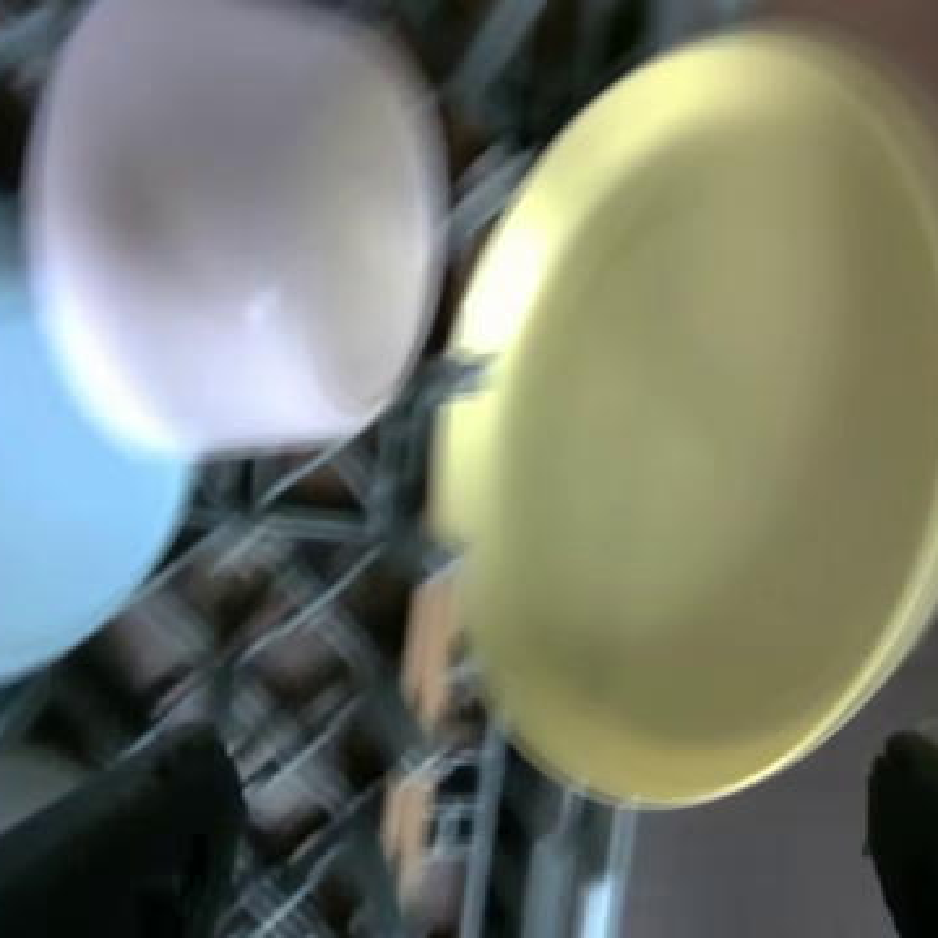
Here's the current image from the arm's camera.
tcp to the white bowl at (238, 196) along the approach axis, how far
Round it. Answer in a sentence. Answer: Moving straight along its axis, the tool tip reaches the level of the white bowl at (238, 196) after 0.11m.
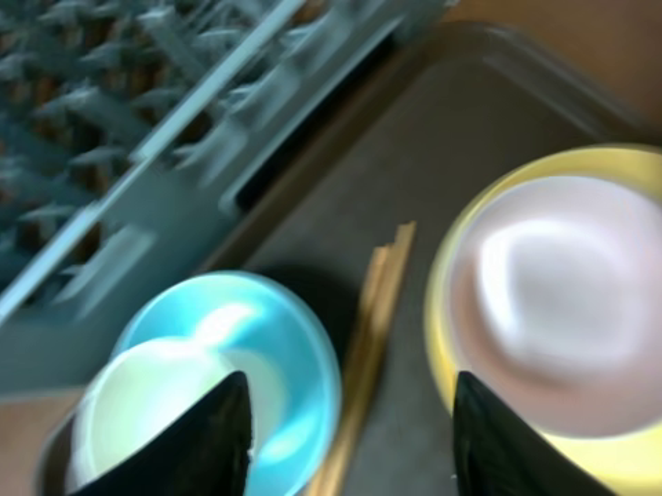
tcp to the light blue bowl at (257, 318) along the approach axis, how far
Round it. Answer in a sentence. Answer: Moving straight along its axis, the tool tip reaches the level of the light blue bowl at (257, 318) after 0.15m.
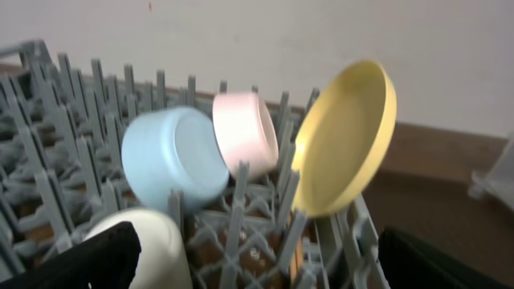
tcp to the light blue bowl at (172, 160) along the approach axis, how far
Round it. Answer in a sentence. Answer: Moving straight along its axis, the tool tip reaches the level of the light blue bowl at (172, 160) after 0.13m.
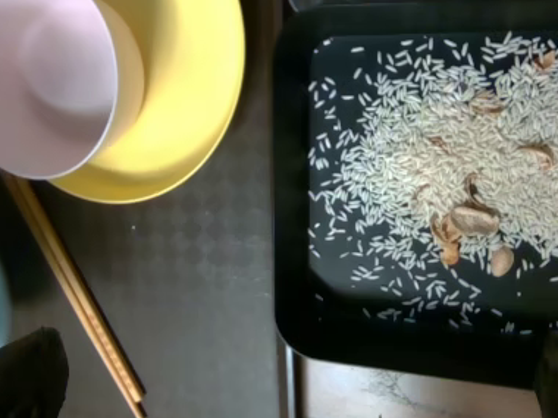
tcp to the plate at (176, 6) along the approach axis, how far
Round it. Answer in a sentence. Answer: Moving straight along its axis, the tool tip reaches the level of the plate at (176, 6) after 0.23m.
